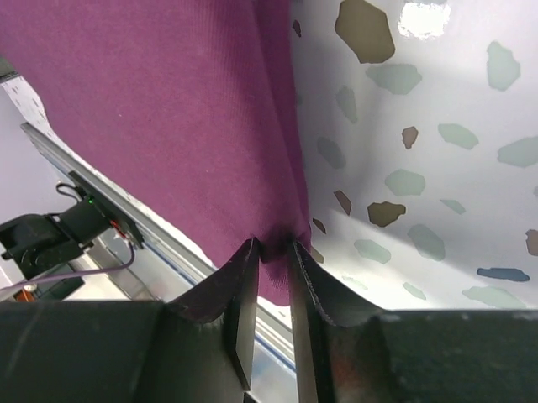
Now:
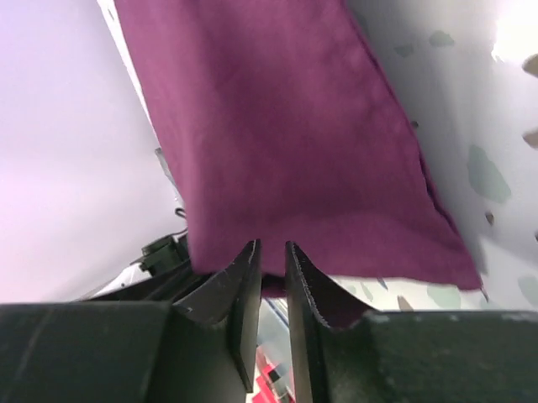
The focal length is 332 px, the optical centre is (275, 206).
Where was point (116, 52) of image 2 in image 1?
out of view
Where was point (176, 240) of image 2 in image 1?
[58, 219]
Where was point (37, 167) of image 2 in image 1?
out of view
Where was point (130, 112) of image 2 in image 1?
out of view
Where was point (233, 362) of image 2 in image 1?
on the gripper
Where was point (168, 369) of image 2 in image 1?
on the gripper
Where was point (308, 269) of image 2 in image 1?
on the gripper
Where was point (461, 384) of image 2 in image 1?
on the gripper
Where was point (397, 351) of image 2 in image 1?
on the gripper
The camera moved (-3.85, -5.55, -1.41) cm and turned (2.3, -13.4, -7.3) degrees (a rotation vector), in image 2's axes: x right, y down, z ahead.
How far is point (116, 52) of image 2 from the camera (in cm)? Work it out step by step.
In image 1: out of view, so can't triangulate
Depth by eye ~ 62.1 cm
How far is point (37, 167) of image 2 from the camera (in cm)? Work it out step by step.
In image 1: out of view, so can't triangulate
Depth by eye ~ 64.9 cm
